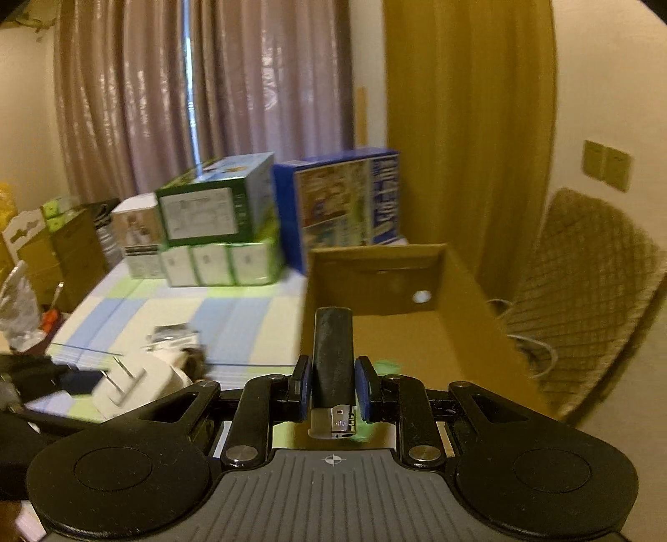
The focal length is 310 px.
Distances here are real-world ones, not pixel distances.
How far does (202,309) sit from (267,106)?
3.876 feet

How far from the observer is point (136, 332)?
0.521m

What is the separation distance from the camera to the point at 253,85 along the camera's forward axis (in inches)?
49.55

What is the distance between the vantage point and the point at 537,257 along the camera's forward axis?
740 mm

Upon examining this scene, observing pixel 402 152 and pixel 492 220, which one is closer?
pixel 402 152

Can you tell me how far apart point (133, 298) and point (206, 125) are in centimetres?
112.6

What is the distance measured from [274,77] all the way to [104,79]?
1025mm

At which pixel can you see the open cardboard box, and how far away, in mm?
[479, 317], 357 mm

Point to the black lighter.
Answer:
(333, 358)

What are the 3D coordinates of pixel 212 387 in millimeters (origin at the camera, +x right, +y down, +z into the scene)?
(-37, 30, 88)

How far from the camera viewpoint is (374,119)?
82.1cm

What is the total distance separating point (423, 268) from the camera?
48.7 cm

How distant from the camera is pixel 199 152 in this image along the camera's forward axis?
1403 mm

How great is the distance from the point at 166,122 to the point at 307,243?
1.327 metres

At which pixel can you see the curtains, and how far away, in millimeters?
[199, 104], 1261 millimeters

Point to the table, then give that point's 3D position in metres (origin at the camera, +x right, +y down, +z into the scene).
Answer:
(233, 317), at (-0.183, 0.052, 0.556)

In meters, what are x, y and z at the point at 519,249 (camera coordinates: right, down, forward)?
(0.595, -0.125, 0.865)

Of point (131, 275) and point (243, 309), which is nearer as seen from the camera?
point (243, 309)

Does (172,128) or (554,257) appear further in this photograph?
(172,128)

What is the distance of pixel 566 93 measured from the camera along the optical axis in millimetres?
544

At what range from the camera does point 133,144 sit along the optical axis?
1335 millimetres
